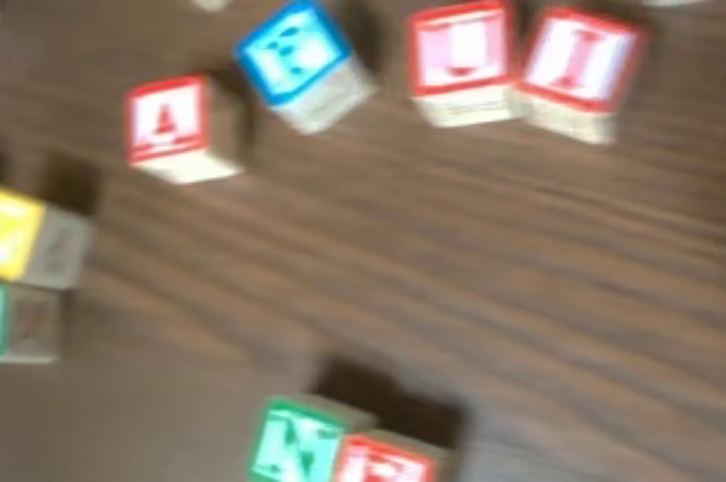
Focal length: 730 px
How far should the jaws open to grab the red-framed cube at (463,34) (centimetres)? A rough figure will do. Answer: 4 centimetres
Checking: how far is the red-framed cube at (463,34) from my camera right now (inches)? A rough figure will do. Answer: 9 inches
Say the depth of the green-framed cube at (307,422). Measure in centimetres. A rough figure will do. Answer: 24 centimetres
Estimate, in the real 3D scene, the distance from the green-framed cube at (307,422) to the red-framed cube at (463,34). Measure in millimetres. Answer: 137 millimetres
